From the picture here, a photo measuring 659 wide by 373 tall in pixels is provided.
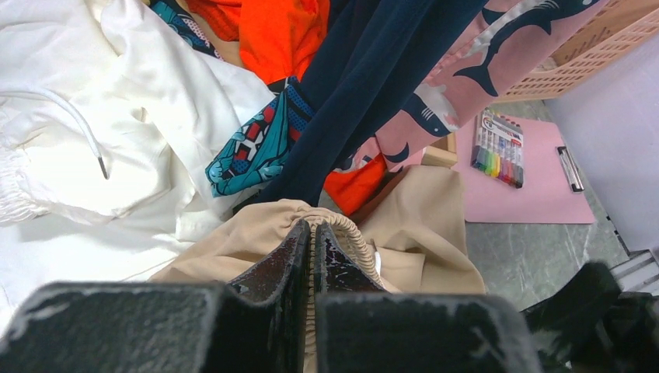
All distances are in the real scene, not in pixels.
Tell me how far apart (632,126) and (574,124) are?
0.101m

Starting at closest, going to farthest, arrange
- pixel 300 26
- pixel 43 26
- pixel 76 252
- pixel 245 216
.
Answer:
pixel 245 216
pixel 43 26
pixel 76 252
pixel 300 26

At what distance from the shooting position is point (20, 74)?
0.285m

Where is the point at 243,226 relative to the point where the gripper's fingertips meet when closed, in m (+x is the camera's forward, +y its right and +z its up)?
(0.038, -0.041, -0.004)

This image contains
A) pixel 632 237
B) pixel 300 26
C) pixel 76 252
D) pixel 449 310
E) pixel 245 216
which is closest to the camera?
pixel 449 310

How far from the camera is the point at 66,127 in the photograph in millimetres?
286

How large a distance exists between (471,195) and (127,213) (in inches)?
18.66

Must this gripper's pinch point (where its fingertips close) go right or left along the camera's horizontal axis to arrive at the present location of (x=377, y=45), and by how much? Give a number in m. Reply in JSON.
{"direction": "right", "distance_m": 0.034}

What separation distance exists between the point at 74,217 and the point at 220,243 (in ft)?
0.638

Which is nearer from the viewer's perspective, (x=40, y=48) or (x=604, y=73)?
(x=40, y=48)

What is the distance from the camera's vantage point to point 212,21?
460mm

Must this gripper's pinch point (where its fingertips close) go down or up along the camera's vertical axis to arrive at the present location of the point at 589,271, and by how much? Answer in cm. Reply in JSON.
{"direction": "down", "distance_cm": 3.3}

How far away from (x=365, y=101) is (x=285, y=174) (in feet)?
0.314

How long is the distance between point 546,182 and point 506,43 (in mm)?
474

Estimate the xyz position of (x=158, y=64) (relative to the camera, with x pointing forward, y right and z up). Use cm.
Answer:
(29.8, -15.3, 11.1)

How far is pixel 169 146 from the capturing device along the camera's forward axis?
0.324 meters

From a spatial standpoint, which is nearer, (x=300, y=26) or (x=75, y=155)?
(x=75, y=155)

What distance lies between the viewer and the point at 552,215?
0.584 meters

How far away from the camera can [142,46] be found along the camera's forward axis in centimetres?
29.1

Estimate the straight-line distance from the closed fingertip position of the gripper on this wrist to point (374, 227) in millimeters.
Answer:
229

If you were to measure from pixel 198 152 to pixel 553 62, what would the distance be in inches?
28.83

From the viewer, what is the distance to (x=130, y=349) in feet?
0.100

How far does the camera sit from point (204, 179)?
0.331 metres

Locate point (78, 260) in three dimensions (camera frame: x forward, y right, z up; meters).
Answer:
(0.329, -0.248, -0.072)

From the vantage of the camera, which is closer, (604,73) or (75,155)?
(75,155)

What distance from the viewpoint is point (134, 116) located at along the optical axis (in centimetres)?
30.6

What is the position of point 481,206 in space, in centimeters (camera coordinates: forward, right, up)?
(53.4, 24.4, -2.8)
